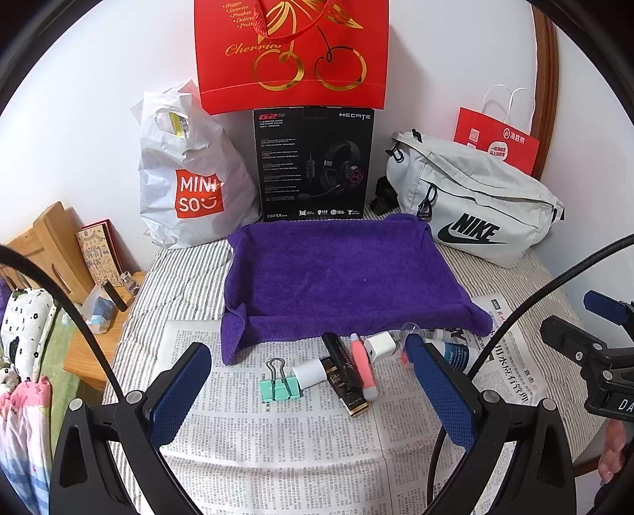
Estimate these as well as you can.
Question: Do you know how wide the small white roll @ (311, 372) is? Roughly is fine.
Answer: Roughly 3 centimetres.

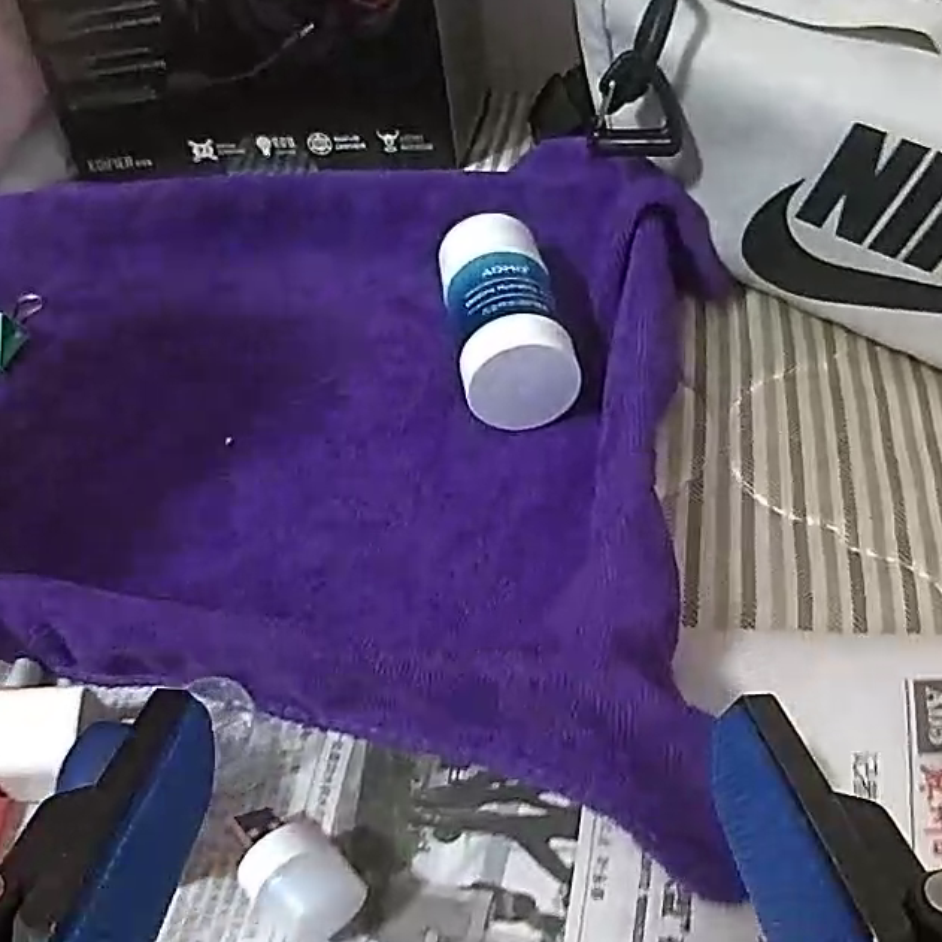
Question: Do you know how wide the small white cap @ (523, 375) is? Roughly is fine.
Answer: Roughly 4 centimetres.

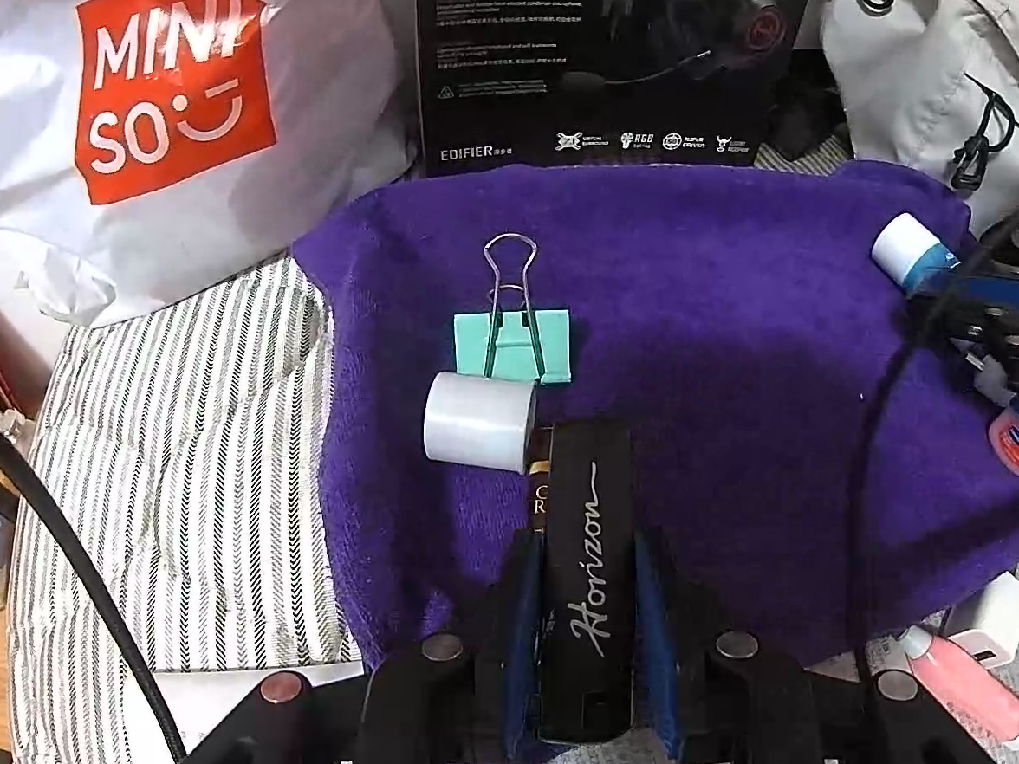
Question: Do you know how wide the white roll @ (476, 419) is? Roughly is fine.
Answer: Roughly 3 centimetres.

